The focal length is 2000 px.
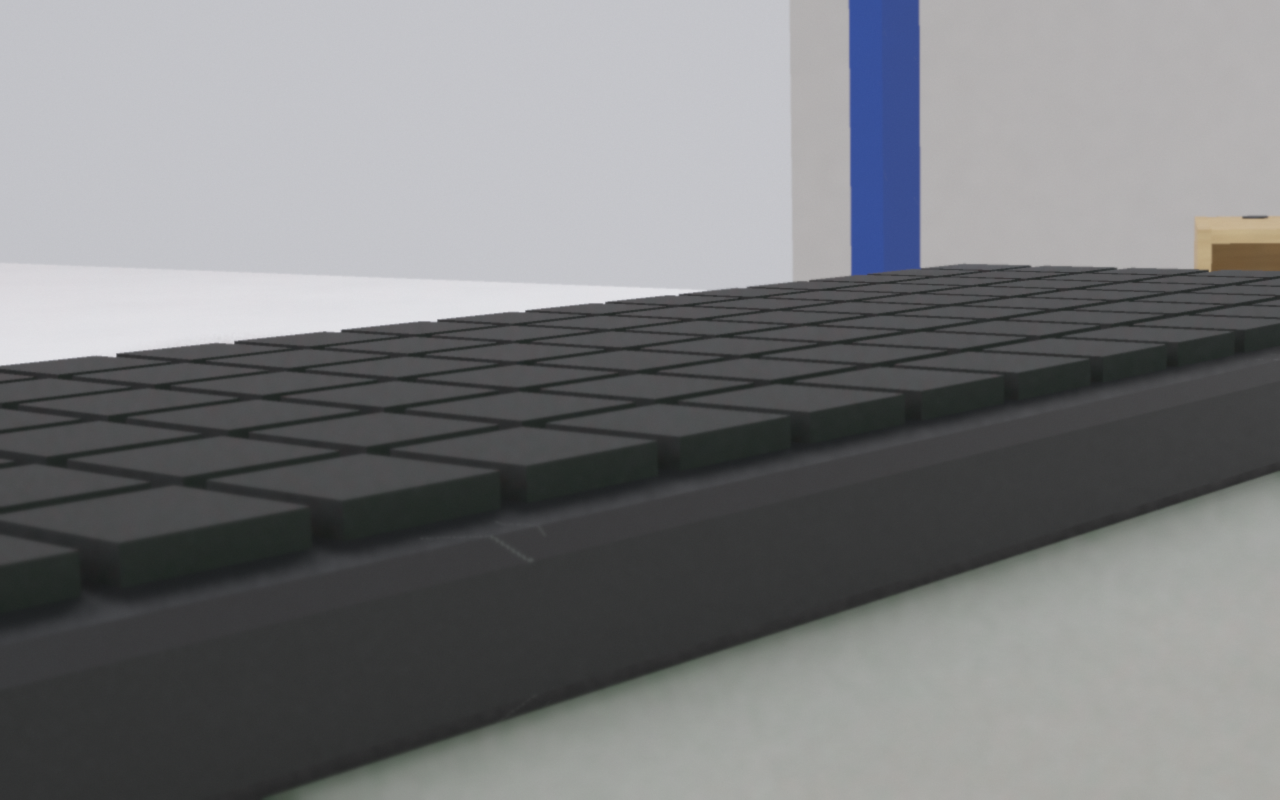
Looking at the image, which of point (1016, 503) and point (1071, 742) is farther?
point (1016, 503)

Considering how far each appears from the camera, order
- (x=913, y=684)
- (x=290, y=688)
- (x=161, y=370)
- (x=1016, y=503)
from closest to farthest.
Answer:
(x=290, y=688) < (x=913, y=684) < (x=1016, y=503) < (x=161, y=370)

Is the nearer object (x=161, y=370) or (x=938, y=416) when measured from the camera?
(x=938, y=416)

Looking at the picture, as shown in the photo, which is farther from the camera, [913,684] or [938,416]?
[938,416]

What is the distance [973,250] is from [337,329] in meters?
3.981

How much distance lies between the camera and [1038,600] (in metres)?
0.183

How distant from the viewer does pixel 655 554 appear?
15.6 cm

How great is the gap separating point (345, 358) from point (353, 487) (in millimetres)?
98

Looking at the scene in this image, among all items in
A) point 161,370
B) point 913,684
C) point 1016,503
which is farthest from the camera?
point 161,370

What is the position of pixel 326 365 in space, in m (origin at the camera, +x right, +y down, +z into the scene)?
(-0.038, -0.004, 0.241)

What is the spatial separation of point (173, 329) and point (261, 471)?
0.350m

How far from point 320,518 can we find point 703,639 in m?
0.034

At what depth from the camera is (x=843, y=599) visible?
176mm

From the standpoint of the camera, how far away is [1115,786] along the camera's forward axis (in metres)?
0.129

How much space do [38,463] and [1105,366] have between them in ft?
0.397

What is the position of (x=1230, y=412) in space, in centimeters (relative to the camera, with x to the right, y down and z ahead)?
(6.9, 0.1, 23.4)

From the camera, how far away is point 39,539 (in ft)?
0.446

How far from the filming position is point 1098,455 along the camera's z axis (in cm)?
21.0

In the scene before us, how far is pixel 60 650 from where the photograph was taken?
0.117 metres

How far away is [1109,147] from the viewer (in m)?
3.984

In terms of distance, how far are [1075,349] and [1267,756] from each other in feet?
0.352

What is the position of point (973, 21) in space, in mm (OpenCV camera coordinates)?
(720, -817, 4311)

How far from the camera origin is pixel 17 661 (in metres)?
0.115
